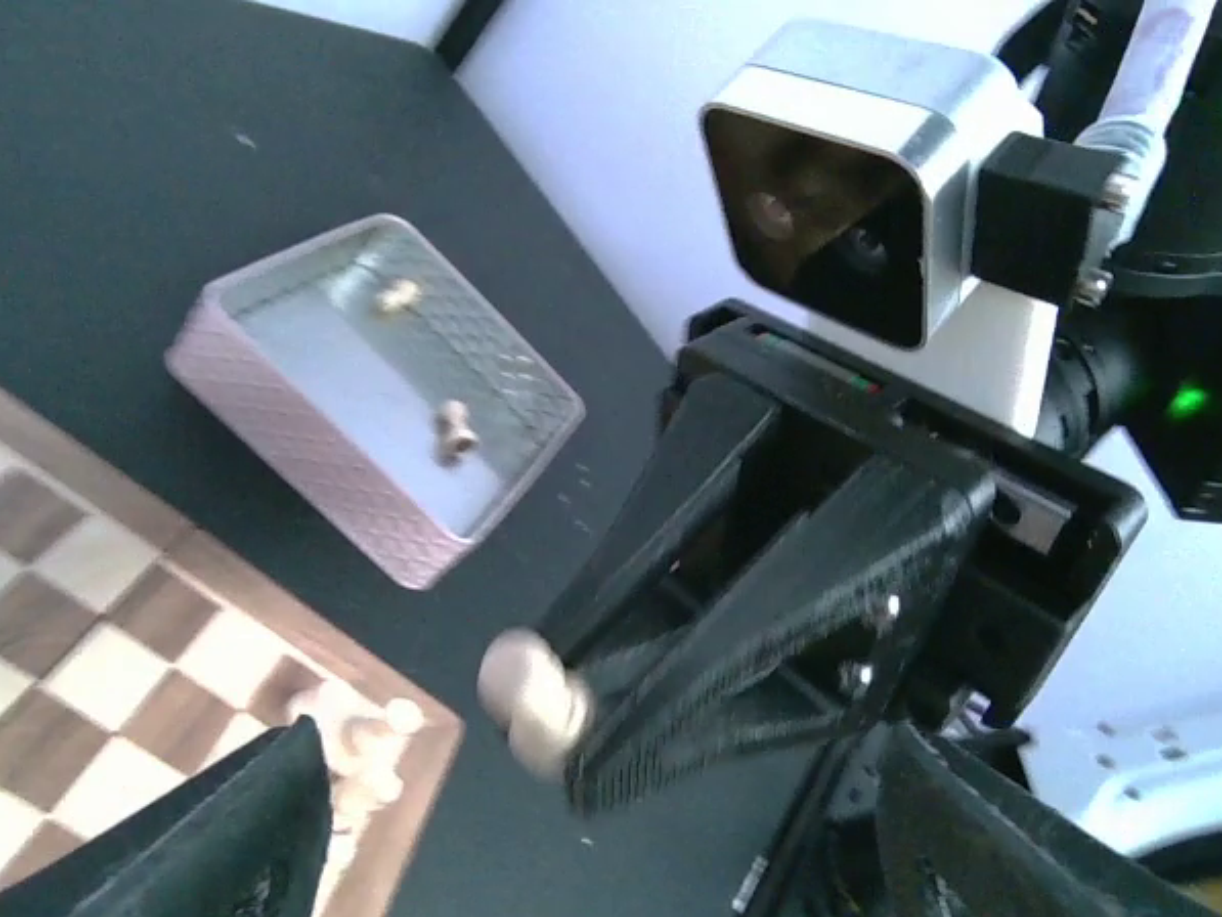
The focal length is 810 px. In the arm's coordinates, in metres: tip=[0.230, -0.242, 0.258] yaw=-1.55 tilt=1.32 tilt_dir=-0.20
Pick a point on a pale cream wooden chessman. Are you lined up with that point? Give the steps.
Pale cream wooden chessman: pixel (531, 696)
Spot straight below the gripper: below the image
Offset right in the image ~ 0.001 m
Offset up in the image ~ 0.021 m
Image right, in the arm's axes = (cos(yaw), sin(yaw)) = (cos(-1.55), sin(-1.55)) = (0.021, -1.000)
Image up, in the arm's axes = (-sin(yaw), cos(yaw)) = (1.000, 0.021)
Move = offset right * image right + offset up * image up = 0.001 * (0.021, -1.000) + 0.021 * (1.000, 0.021) = (0.021, -0.001) m
Goal = tip + move = (0.230, -0.242) + (0.021, -0.001) = (0.251, -0.243) m
Length of the move = sqrt(0.021**2 + (-0.001)**2) = 0.021 m
Lined up (within 0.02 m)? 0.021 >= 0.02, so no
